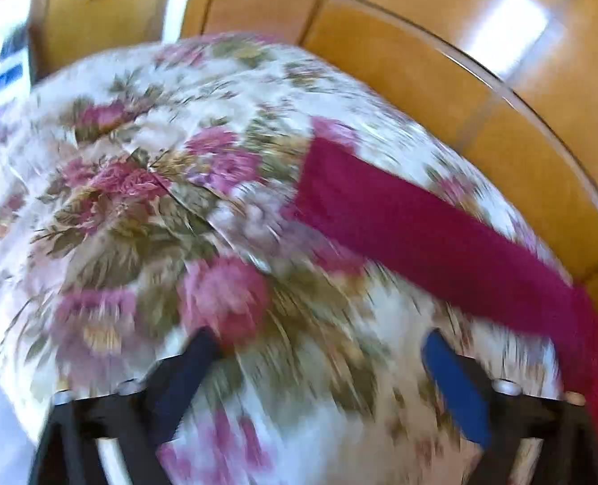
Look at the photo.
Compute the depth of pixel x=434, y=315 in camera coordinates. Around 172 mm.
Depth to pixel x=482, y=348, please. Around 170 mm.
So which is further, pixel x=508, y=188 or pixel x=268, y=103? Pixel x=508, y=188.
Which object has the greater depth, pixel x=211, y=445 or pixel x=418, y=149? Pixel x=418, y=149.
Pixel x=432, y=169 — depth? Around 279 mm.
